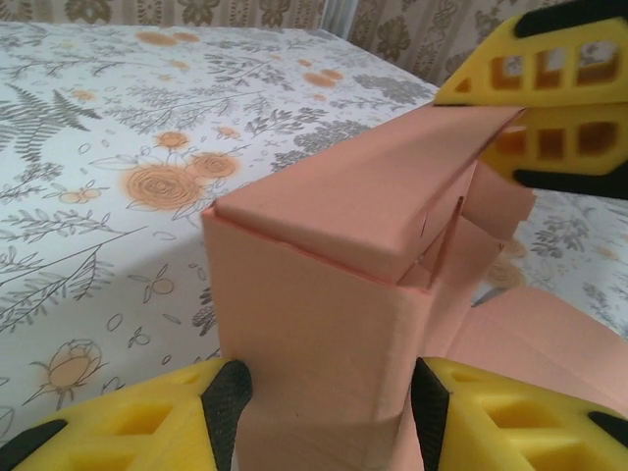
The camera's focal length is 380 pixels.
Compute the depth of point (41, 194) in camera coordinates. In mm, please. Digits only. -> 195
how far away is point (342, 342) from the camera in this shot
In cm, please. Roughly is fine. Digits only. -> 7
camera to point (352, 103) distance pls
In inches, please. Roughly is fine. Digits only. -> 16
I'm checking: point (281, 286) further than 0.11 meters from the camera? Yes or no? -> No.
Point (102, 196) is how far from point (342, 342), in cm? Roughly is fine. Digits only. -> 19
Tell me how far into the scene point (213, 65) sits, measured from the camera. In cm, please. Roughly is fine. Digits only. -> 39
